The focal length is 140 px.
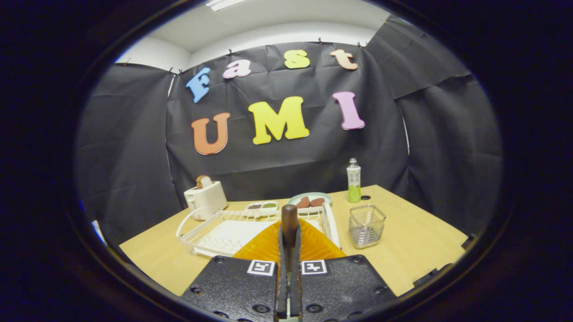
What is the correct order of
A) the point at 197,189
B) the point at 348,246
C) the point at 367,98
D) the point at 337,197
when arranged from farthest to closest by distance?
the point at 367,98 > the point at 337,197 > the point at 197,189 > the point at 348,246

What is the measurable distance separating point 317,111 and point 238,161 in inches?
24.35

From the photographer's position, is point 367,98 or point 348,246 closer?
point 348,246

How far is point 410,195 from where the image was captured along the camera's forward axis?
2.599 ft

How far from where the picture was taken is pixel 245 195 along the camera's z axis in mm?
892

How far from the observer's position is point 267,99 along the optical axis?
0.832m

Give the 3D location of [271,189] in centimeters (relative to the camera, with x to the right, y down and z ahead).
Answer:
(-11.7, 17.9, 88.9)

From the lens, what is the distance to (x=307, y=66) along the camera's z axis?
2.644 feet

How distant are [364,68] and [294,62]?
566 mm

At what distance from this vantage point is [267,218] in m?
0.540

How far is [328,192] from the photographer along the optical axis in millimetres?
889

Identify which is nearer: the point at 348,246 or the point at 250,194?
the point at 348,246

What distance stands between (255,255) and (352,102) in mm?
1032

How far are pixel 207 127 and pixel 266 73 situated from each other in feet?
1.956

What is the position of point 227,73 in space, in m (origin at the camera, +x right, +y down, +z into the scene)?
(-0.469, -0.777, 0.781)

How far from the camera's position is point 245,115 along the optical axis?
0.841 m

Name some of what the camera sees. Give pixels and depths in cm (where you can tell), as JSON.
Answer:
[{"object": "spoon", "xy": [288, 225], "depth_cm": 11.2}, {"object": "rack", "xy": [197, 233]}, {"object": "orange plate", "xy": [313, 246], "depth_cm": 8.9}]

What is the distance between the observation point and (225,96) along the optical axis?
2.684 ft
